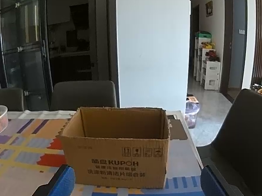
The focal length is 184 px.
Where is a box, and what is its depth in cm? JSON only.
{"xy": [117, 148], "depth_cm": 36.2}
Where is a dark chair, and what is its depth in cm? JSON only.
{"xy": [251, 138], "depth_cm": 67.4}
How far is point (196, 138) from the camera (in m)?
1.96
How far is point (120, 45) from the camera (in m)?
1.43
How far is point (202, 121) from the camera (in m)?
2.35
